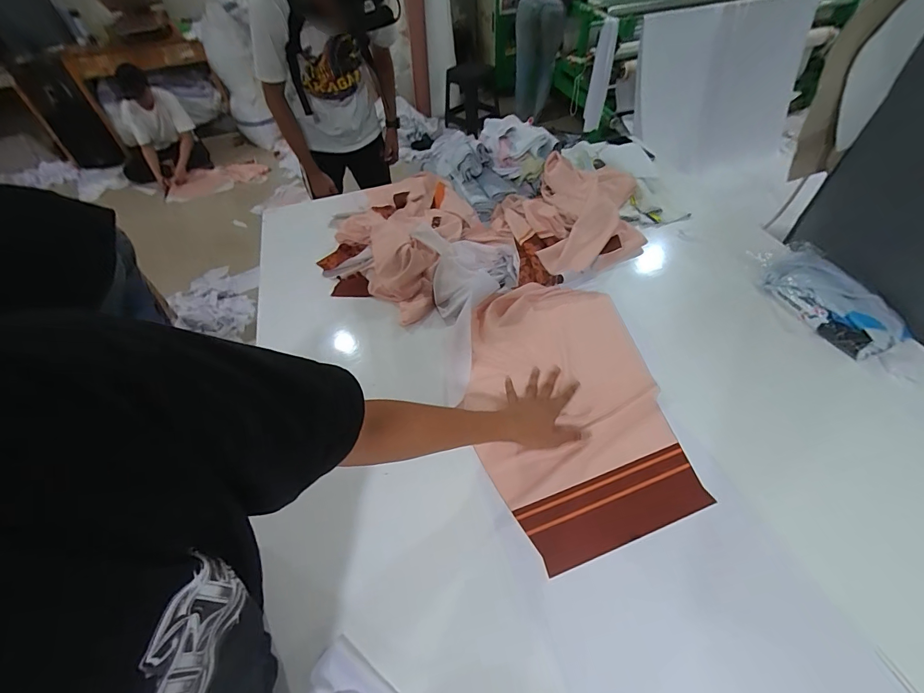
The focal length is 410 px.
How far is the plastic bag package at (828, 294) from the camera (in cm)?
82.0
